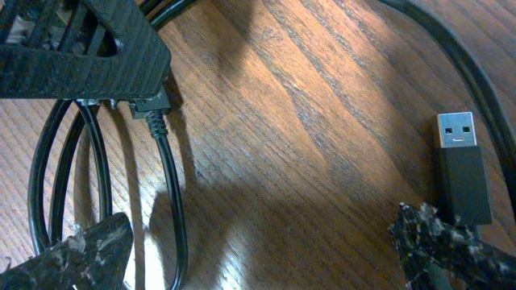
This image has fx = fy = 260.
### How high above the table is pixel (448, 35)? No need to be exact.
It's 0 cm up.

